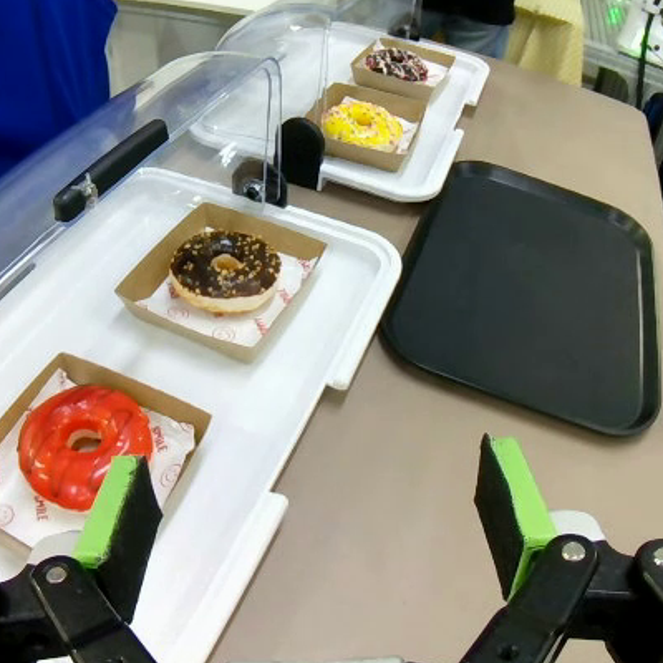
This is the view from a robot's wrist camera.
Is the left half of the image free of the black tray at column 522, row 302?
yes

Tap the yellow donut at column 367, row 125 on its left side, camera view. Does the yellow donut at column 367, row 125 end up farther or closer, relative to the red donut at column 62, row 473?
farther

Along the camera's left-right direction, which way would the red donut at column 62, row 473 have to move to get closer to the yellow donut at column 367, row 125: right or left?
right

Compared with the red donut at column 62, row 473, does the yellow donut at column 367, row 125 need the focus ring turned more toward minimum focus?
no

